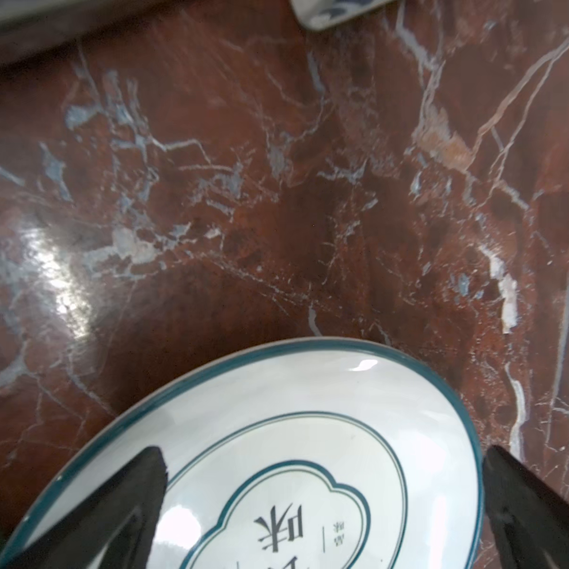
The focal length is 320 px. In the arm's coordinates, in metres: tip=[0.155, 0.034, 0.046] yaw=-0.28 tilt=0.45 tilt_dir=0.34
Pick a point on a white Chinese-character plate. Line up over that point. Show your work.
White Chinese-character plate: pixel (316, 441)
Where the gripper would land: (290, 409)
Gap right in the picture: about 0.013 m
Gap up in the picture: about -0.019 m
Picture right, in the arm's axes = (cos(yaw), sin(yaw)) = (cos(-0.28), sin(-0.28)) = (0.961, -0.276)
Picture up, in the arm's axes = (-sin(yaw), cos(yaw)) = (0.276, 0.961)
Move = gap right * picture right + gap up * picture up = 0.013 * (0.961, -0.276) + (-0.019) * (0.276, 0.961) = (0.007, -0.022) m
New position = tip + move = (0.155, 0.034) + (0.007, -0.022) = (0.162, 0.012) m
Distance to move = sqrt(0.007^2 + (-0.022)^2) = 0.023 m
Lined up already (within 0.02 m)? 0.023 >= 0.02, so no
